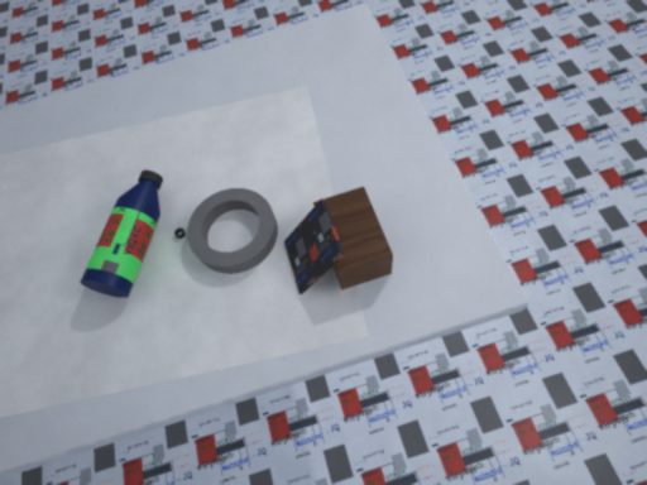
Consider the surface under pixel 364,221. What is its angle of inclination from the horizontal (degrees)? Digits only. 0
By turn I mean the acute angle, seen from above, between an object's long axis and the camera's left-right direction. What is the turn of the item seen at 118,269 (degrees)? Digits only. 79
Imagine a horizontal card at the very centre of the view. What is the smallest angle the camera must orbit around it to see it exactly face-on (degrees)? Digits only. 27
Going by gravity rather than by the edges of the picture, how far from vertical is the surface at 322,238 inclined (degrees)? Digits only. 40
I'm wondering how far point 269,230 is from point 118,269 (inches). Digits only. 7.3
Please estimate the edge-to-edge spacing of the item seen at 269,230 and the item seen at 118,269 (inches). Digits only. 1.8
